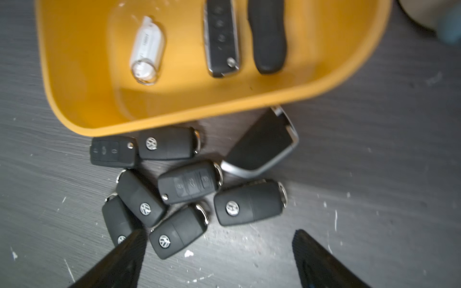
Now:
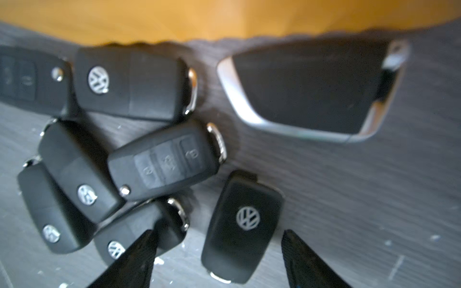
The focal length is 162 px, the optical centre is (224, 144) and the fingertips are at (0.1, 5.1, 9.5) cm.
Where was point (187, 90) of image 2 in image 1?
[195, 141]
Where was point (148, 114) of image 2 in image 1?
[176, 156]
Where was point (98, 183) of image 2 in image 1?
[152, 200]
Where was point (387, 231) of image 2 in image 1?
[321, 196]
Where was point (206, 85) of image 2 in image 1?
[204, 135]
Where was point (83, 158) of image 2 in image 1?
[142, 187]
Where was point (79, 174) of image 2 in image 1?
[141, 197]
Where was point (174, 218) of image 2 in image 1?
[199, 216]
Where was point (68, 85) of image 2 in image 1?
[135, 150]
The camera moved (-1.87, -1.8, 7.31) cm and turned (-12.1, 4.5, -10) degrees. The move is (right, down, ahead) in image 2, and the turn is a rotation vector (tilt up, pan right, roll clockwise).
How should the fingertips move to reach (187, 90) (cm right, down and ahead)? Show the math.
Match in image 1: (195, 141)
Lens distortion: small
Without the rotation = (195, 141) rotated by (12.1, -4.5, 10) degrees = (185, 99)
Disparity in y = 99 - 90 = 9 px, too small to triangulate
Depth by eye ≈ 8.6 cm
Right of the camera ≈ -2.0 cm
Down from the camera ≈ -2.7 cm
Offset = (right, down, depth) - fingertips = (-2.0, -2.7, 8.6) - (0.1, 5.1, 9.5) = (-2.1, -7.8, -0.9) cm
Between the fingers? no
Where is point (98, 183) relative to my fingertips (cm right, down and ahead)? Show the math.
Match in image 1: (152, 200)
Lens distortion: small
Without the rotation = (152, 200) rotated by (12.1, -4.5, 10) degrees = (134, 151)
Disparity in x = 134 - 98 = 36 px
Pixels from centre = 134 - 224 = -90 px
Depth = (focal length * move right - pixels from centre * move ahead) / disparity = (162 * (-1.87) - (-90) * 7.31) / 36 = (-302.94 - (-657.9)) / 36 = 354.96 / 36 = 9.9 cm
Right of the camera ≈ -7.7 cm
Down from the camera ≈ 2.2 cm
Offset = (right, down, depth) - fingertips = (-7.7, 2.2, 9.9) - (0.1, 5.1, 9.5) = (-7.8, -2.9, 0.4) cm
Between the fingers? no
